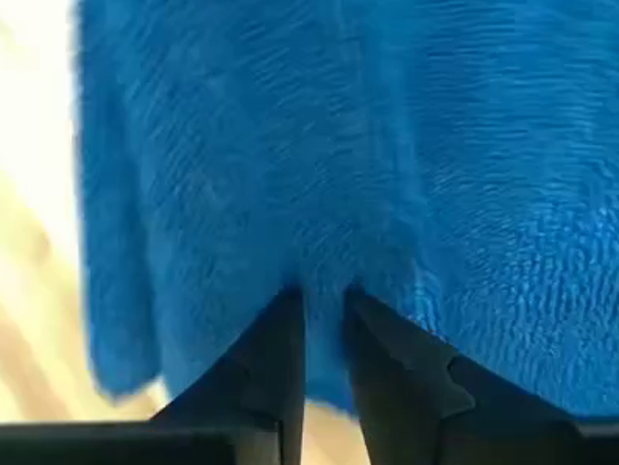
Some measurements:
Prompt: What's the range from the camera to the towel located at [446, 164] (centimeters)?
Response: ~10.8 centimetres.

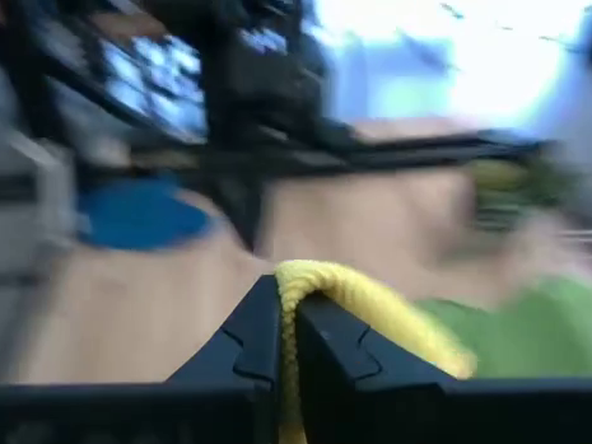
Prompt: What's the range from the camera to the yellow towel located at [294, 277] (centimeters)?
Response: ~9.6 centimetres.

